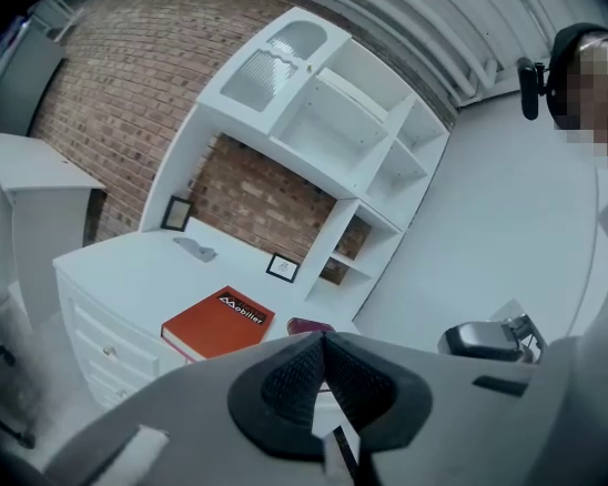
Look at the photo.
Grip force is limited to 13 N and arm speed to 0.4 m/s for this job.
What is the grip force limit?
13 N
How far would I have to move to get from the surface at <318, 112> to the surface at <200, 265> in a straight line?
I'd say 33.8 inches.
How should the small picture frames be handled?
Gently, holding them by their edges.
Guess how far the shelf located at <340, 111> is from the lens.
24.9 inches or so.
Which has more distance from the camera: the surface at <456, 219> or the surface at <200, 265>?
The surface at <456, 219> is the farther one.
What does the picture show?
A tilted wrist-camera view of a white desk with a hutch against a brick wall, with a book and small frames on it and a gripper in the foreground.
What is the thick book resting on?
The white desk.
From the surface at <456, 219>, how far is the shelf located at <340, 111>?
Close to 33.7 inches.
